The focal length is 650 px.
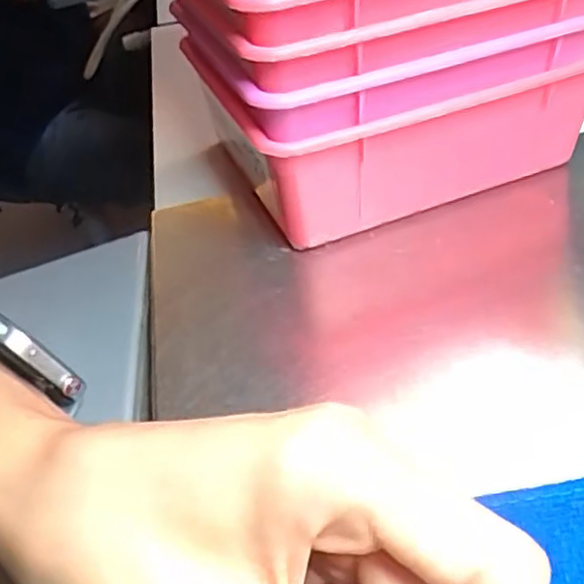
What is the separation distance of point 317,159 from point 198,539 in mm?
161

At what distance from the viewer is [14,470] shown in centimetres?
17.2

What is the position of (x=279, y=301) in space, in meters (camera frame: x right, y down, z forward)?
(-0.005, 0.004, 0.290)

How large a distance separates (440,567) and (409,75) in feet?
0.60

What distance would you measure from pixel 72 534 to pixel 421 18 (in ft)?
0.66

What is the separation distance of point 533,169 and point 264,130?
0.14 meters

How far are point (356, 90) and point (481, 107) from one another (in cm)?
6.3

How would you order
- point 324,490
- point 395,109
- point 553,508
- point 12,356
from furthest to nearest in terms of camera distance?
point 395,109
point 12,356
point 553,508
point 324,490

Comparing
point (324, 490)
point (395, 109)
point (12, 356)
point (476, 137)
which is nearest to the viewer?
point (324, 490)

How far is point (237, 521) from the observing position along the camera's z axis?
147 mm

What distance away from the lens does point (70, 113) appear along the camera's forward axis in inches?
46.13

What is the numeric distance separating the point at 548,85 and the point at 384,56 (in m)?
0.08

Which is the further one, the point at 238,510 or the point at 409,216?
the point at 409,216

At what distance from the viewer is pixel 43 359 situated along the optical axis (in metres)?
0.23

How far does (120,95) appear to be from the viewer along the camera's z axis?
42.72 inches

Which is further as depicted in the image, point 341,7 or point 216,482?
point 341,7

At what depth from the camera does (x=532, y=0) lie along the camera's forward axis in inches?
9.75

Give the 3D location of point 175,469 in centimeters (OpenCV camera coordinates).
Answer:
(-2.7, 4.1, 15.5)

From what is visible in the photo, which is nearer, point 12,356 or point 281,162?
point 12,356

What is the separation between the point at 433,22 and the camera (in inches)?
9.39

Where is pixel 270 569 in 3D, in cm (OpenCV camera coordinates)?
(-0.5, 6.0, 14.8)

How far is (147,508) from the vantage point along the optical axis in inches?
6.00

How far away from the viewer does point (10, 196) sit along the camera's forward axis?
3.740 ft
